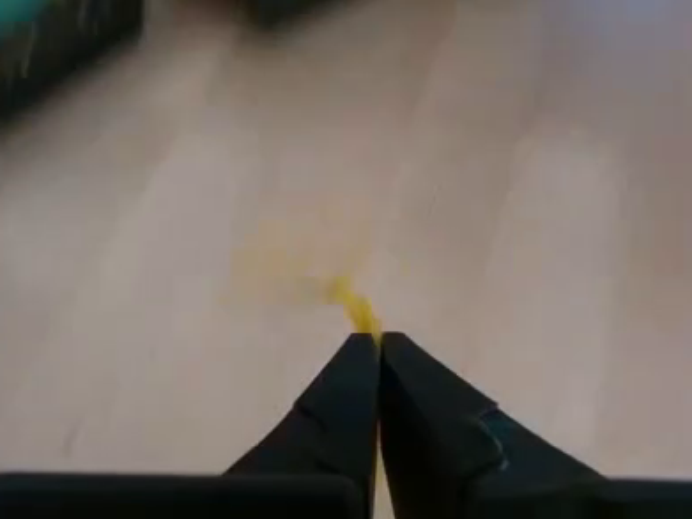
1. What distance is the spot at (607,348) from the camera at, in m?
I'd estimate 0.213 metres.
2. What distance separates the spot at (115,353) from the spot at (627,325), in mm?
It's about 186 millimetres.
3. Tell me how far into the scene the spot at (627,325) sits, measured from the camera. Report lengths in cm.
Estimated at 21.9 centimetres.
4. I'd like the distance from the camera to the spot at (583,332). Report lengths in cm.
Estimated at 21.5 centimetres.
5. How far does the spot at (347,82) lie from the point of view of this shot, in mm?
Estimated at 264 millimetres.
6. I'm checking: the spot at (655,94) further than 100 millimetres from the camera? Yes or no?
Yes.
